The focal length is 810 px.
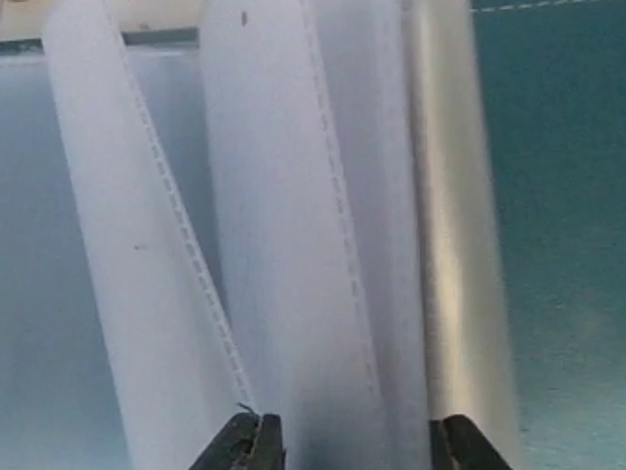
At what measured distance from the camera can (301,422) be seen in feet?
0.351

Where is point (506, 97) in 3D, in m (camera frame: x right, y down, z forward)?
(0.032, -0.023, 0.132)

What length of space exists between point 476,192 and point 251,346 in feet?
0.142

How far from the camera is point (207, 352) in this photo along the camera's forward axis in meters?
0.125

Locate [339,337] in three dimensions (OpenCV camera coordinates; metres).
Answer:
(0.003, 0.012, 0.101)

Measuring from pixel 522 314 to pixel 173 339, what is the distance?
57 mm

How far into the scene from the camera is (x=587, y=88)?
13.1cm

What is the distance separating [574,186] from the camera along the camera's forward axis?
0.132 meters

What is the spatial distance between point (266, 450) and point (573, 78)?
3.19 inches

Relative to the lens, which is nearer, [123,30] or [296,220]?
[296,220]

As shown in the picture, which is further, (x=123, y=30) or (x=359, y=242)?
(x=123, y=30)

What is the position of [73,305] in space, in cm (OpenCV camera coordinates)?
(-4.0, 1.1, 13.6)

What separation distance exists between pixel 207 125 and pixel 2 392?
0.056 meters

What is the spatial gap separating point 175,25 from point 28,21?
2.8 centimetres

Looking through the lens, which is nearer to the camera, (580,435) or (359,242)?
(359,242)

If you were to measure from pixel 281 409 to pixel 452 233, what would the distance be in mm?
39

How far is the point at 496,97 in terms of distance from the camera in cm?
13.2

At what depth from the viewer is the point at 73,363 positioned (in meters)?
0.137

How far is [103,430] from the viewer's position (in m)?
0.137

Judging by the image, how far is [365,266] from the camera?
0.343 feet

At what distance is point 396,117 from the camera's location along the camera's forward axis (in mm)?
108
